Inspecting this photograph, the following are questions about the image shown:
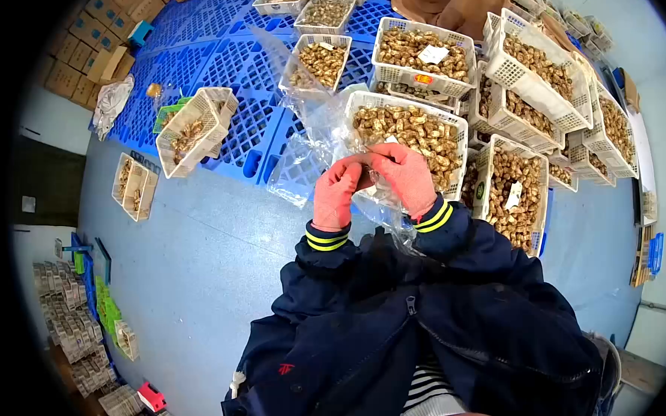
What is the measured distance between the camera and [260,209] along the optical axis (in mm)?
1413

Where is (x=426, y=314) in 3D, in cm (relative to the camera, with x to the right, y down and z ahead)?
(9.6, 11.5, 21.1)

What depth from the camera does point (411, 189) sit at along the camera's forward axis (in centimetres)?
31.3

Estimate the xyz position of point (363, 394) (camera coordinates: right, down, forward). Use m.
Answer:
(0.019, 0.152, 0.140)

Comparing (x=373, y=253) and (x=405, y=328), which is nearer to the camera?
(x=405, y=328)

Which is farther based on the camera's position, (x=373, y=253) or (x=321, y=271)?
(x=373, y=253)

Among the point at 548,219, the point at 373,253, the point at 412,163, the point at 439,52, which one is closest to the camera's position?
the point at 412,163

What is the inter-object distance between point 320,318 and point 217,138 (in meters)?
1.23

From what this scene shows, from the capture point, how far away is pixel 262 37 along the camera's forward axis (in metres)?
1.42

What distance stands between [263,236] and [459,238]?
50.36 inches

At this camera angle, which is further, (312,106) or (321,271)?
(312,106)

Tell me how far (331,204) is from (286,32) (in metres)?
1.69

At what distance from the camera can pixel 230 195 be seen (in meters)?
1.44

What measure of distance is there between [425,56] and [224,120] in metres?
1.21

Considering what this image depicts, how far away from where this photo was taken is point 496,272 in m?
0.28

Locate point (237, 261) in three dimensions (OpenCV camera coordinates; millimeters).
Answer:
(-641, 350, 1407)

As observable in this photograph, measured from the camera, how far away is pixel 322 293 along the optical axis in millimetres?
333

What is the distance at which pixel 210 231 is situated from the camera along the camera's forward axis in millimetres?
1454

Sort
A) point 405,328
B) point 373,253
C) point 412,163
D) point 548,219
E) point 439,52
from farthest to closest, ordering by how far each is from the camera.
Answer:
point 548,219
point 439,52
point 373,253
point 412,163
point 405,328

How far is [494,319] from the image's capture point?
0.547ft

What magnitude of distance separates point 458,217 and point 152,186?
6.917 ft

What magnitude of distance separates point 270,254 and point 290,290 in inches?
44.18

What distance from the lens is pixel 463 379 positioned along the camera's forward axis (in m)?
0.13
